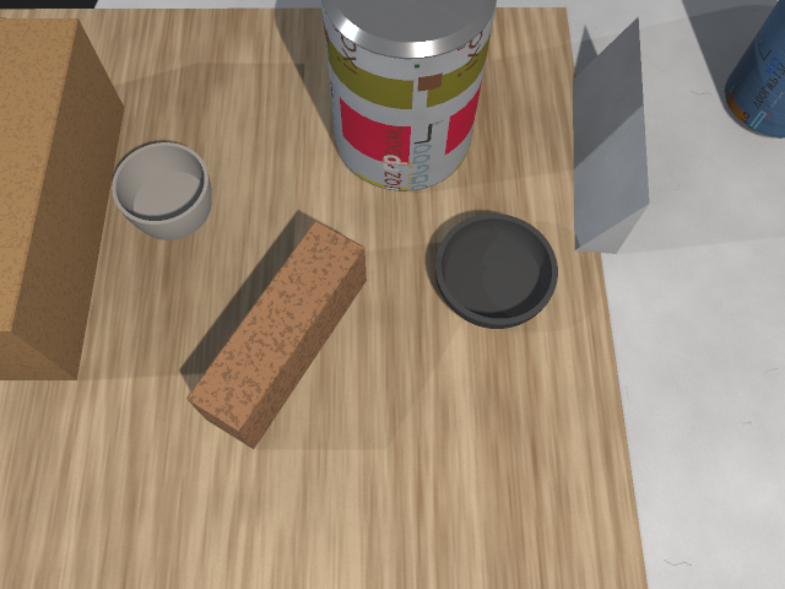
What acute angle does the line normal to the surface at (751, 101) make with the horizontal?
Around 0°.

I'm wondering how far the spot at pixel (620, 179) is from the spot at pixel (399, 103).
Around 11.7 centimeters.

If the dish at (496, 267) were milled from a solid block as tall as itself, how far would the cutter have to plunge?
Around 1.3 centimeters.

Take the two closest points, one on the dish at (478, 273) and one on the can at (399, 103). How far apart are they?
Around 3.0 centimeters.

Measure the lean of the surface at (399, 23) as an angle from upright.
Around 90°.

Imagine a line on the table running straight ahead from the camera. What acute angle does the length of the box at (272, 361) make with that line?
Around 29°.

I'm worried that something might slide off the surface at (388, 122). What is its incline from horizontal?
Around 90°.

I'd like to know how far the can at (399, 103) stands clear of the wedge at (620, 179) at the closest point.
Around 5.7 centimeters.

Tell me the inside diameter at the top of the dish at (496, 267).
Around 5.4 centimeters.

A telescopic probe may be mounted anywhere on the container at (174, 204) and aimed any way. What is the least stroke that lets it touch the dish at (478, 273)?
Around 11.8 centimeters.

